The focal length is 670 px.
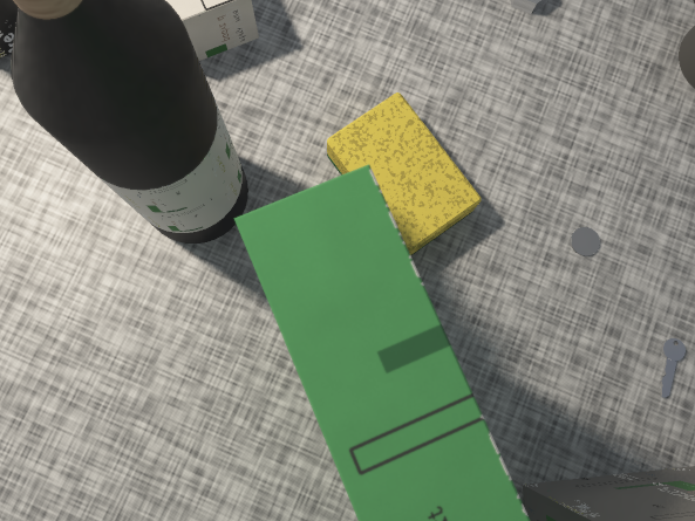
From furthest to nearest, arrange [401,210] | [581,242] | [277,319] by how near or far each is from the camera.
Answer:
[581,242] → [401,210] → [277,319]

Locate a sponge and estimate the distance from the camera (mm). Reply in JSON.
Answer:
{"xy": [406, 170], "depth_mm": 531}

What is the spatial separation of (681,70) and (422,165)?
0.260 meters

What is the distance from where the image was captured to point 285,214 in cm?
24.6

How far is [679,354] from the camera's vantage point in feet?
1.783

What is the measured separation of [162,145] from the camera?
35.1 cm

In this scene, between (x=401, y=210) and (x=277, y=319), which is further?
(x=401, y=210)

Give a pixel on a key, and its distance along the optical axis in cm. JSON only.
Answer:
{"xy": [670, 363], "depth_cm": 54.3}

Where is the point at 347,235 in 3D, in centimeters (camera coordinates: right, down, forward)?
(0.0, -0.9, 24.5)

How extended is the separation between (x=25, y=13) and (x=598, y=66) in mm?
480

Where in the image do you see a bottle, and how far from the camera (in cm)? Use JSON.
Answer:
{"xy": [128, 101], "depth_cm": 31.2}

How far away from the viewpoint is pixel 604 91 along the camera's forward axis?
58.7cm

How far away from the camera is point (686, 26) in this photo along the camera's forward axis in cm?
60.1

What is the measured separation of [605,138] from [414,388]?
0.424m

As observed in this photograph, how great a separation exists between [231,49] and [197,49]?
0.109ft

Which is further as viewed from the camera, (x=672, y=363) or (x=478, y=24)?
(x=478, y=24)

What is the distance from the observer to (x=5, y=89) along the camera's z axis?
0.574 metres

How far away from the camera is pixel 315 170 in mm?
568

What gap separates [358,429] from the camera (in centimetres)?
23.3

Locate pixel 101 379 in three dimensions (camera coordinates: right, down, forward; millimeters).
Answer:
(-194, 94, 532)
